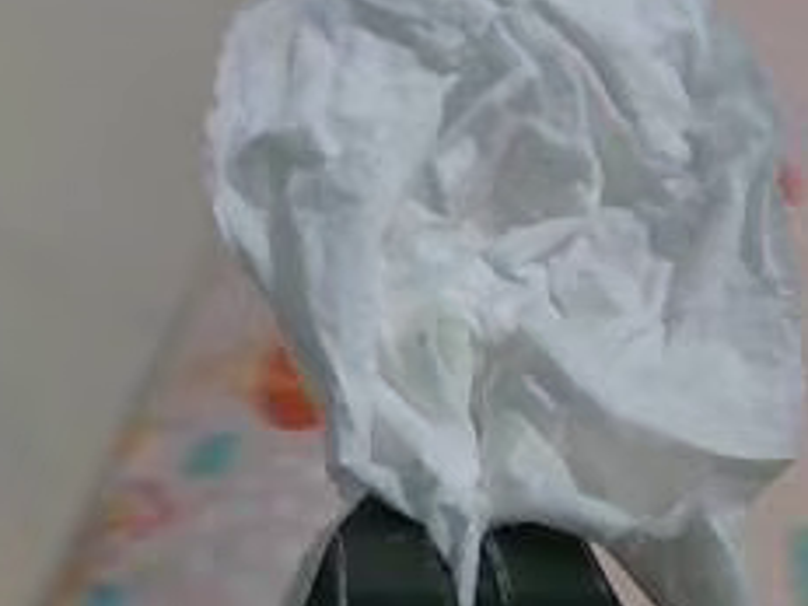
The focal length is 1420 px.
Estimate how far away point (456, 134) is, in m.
0.121
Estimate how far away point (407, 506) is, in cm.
10.1
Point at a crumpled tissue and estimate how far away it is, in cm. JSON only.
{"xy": [515, 222], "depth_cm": 12.0}
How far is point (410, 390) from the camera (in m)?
0.108
